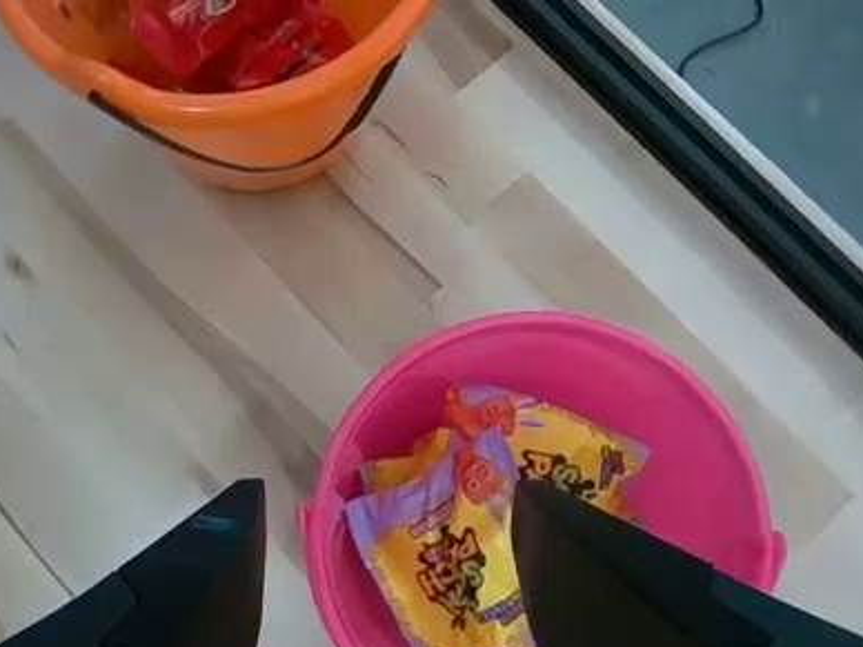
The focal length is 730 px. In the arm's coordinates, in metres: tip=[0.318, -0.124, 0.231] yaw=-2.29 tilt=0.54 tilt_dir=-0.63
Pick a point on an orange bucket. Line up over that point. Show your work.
Orange bucket: at (250, 141)
Spot straight below the gripper: (390, 521)
Gap right in the image ≈ -0.048 m
Gap up in the image ≈ 0.127 m
Image right, in the arm's axes = (cos(yaw), sin(yaw)) = (cos(-2.29), sin(-2.29)) = (-0.659, -0.752)
Image up, in the arm's axes = (-sin(yaw), cos(yaw)) = (0.752, -0.659)
Move = gap right · image right + gap up · image up = -0.048 · (-0.659, -0.752) + 0.127 · (0.752, -0.659) = (0.127, -0.048) m
Target = tip + move = (0.318, -0.124) + (0.127, -0.048) = (0.445, -0.172) m
Distance to move = √(0.127² + (-0.048)²) = 0.136 m
Lined up to begin with (within 0.02 m)? 0.136 ≥ 0.02, so no
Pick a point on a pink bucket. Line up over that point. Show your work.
Pink bucket: at (557, 356)
Spot straight below the gripper: (390, 521)
Gap right in the image ≈ 0.059 m
Gap up in the image ≈ 0.058 m
Image right, in the arm's axes = (cos(yaw), sin(yaw)) = (cos(-2.29), sin(-2.29)) = (-0.659, -0.752)
Image up, in the arm's axes = (-sin(yaw), cos(yaw)) = (0.752, -0.659)
Move = gap right · image right + gap up · image up = 0.059 · (-0.659, -0.752) + 0.058 · (0.752, -0.659) = (0.005, -0.083) m
Target = tip + move = (0.318, -0.124) + (0.005, -0.083) = (0.323, -0.207) m
Distance to move = √(0.005² + (-0.083)²) = 0.083 m
Lined up to begin with (within 0.02 m)? 0.083 ≥ 0.02, so no
